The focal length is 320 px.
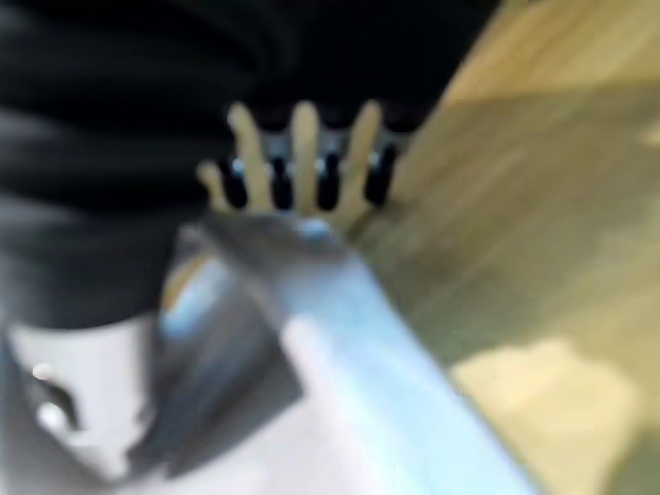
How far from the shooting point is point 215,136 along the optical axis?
64 mm

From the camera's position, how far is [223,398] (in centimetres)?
14.0

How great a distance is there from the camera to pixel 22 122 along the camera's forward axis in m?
0.047

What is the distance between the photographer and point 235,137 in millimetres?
69

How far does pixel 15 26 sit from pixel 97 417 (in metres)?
0.089

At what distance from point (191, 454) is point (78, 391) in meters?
0.071

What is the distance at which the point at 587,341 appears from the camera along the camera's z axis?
0.092 meters

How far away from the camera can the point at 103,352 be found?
0.249 ft

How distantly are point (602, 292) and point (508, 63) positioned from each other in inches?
4.67

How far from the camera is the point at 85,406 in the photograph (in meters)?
0.085

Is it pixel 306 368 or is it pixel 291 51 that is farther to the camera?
pixel 306 368

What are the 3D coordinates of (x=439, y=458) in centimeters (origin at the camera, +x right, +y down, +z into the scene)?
(3.2, 5.1, 8.5)

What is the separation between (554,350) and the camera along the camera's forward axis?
95 millimetres

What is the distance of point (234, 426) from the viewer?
0.437 ft

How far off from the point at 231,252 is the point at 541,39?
168 mm

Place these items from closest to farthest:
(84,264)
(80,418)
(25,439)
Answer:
(84,264)
(80,418)
(25,439)

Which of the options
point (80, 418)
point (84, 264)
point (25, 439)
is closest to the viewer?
point (84, 264)

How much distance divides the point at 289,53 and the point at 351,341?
7.9 cm

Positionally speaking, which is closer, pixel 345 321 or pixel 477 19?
pixel 477 19

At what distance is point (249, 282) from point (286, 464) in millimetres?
67

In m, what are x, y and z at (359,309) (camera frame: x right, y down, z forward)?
(0.015, 0.016, 0.113)

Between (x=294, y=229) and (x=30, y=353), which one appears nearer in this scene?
(x=30, y=353)

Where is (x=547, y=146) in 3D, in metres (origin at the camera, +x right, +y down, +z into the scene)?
(0.087, -0.043, 0.122)
